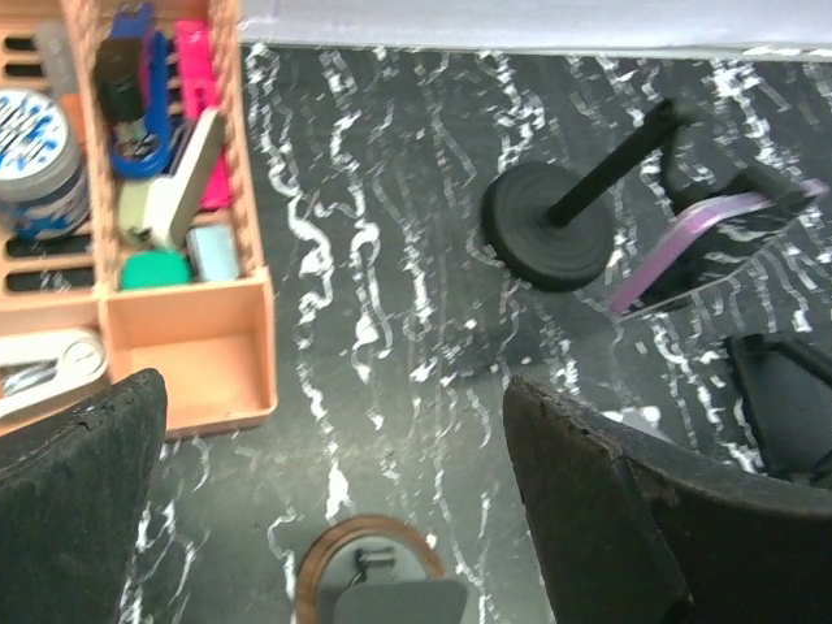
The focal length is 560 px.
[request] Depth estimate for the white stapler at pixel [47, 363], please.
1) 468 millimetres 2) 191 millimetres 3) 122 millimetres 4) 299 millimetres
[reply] 4
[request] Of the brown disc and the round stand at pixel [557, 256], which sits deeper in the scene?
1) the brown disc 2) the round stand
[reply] 2
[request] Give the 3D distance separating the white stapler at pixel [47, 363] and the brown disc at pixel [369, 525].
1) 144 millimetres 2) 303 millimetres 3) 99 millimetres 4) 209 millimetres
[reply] 4
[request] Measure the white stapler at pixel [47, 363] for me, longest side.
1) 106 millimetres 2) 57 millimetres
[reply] 2
